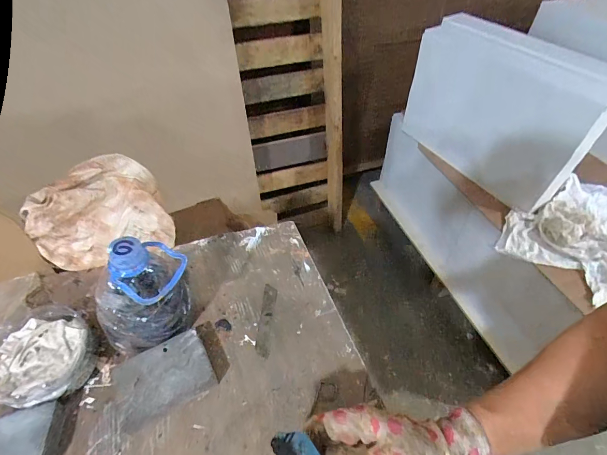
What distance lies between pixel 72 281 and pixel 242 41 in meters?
0.921

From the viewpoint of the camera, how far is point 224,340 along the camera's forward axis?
0.420 meters

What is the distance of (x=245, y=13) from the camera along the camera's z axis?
1.103 m

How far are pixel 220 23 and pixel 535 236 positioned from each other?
1.068 metres

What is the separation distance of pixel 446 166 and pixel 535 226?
0.425m

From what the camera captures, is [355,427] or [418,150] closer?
[355,427]

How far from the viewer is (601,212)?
3.547 ft

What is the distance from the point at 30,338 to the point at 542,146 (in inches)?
57.09

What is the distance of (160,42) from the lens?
95.8cm

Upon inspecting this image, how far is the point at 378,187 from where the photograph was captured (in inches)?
67.03

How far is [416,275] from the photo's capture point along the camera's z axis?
1536 millimetres

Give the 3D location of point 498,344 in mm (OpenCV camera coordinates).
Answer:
(655, 393, 1145)

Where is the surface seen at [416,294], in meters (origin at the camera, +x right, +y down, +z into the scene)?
(0.493, 0.293, 1.493)

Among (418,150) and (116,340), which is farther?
(418,150)

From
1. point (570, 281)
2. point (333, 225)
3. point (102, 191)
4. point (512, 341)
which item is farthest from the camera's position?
point (333, 225)

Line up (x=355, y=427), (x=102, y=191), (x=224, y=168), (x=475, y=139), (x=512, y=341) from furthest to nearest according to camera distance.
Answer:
(x=224, y=168), (x=475, y=139), (x=512, y=341), (x=102, y=191), (x=355, y=427)

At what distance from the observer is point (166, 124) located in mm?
1231

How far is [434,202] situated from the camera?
146.3 cm

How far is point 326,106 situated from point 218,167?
50.5cm

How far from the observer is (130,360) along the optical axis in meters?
0.384

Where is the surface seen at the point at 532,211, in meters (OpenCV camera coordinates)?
(0.719, -0.049, 1.073)

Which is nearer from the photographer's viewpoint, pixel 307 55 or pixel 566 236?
pixel 566 236

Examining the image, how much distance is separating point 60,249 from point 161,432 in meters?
0.292
